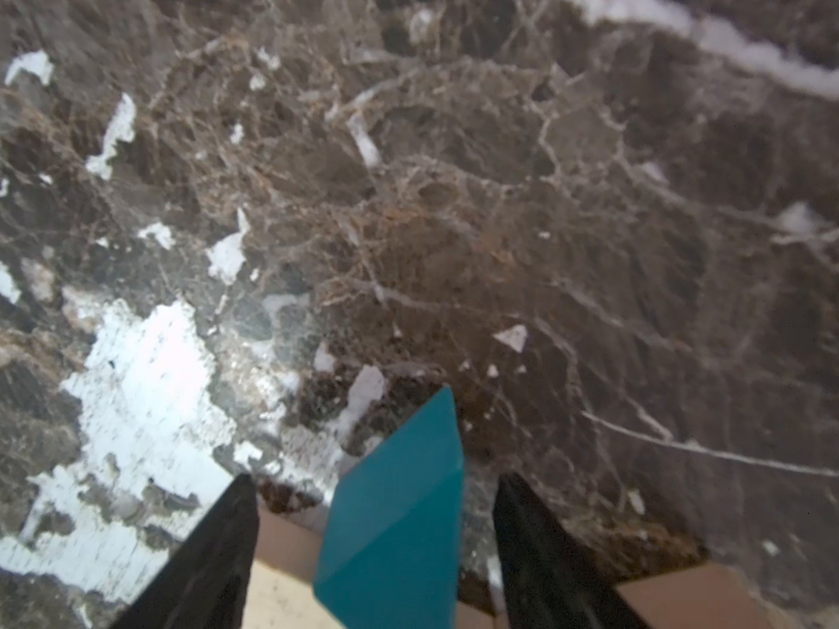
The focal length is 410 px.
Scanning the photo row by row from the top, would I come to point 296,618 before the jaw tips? no
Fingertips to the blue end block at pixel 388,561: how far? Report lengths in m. 0.016
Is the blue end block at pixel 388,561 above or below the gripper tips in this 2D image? below
